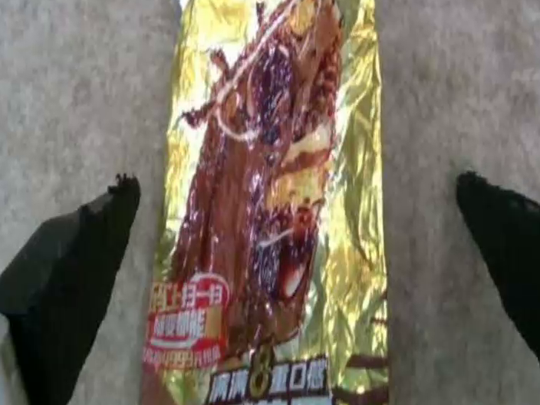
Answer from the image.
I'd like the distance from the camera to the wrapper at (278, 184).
11.2 cm from the camera.
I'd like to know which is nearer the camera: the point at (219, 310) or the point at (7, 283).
The closer one is the point at (7, 283).
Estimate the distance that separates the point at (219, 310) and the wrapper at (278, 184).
Estimated: 3.3 cm.
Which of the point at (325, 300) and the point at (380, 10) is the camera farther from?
The farther one is the point at (380, 10).
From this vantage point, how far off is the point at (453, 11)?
Maybe 12.3 cm.
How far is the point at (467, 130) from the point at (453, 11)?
Roughly 3.1 cm in a straight line.
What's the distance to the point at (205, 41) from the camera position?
Roughly 12.6 cm.
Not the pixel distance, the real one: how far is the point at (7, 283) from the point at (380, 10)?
Close to 12.2 cm.
